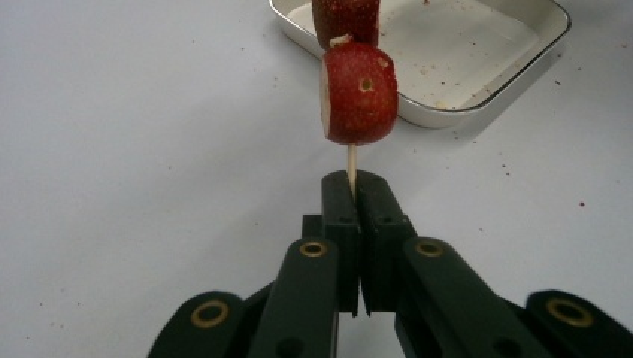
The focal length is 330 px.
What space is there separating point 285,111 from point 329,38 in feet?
0.275

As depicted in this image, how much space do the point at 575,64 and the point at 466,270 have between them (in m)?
0.217

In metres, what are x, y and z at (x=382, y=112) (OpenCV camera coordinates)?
(0.017, -0.017, 0.081)

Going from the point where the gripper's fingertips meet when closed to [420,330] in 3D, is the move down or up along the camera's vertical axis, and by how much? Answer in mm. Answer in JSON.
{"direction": "down", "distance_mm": 24}

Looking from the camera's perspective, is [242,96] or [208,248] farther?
[242,96]

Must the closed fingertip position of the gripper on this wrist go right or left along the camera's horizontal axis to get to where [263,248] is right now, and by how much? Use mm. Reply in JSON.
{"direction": "left", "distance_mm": 31}

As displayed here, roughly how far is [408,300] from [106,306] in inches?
4.25

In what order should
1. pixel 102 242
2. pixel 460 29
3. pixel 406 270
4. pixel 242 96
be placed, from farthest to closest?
1. pixel 460 29
2. pixel 242 96
3. pixel 102 242
4. pixel 406 270

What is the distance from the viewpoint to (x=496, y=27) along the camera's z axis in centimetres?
21.9

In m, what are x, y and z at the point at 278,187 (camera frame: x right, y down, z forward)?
(-0.017, 0.004, 0.146)

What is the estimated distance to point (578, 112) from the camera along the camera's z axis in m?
0.181

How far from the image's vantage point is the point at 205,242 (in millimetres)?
131

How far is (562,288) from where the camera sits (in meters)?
0.125

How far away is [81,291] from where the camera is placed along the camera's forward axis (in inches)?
4.67

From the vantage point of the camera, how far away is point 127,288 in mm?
120

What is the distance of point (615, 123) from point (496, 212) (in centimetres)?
10.2

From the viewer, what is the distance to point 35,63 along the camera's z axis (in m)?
0.186

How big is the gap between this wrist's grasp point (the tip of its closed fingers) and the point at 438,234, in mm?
50

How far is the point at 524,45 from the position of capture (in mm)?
209

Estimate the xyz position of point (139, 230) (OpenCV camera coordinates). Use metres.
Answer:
(-0.073, 0.021, 0.132)

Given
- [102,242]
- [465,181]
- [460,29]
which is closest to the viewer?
[102,242]

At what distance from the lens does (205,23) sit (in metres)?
0.214

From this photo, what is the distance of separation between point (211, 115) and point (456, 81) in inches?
5.46

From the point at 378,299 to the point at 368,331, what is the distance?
0.047 meters

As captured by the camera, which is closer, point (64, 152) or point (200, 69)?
point (64, 152)

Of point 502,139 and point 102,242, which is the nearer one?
point 102,242

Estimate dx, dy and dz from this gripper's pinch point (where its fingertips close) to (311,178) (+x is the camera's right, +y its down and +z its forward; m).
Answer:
(-0.012, -0.008, 0.036)
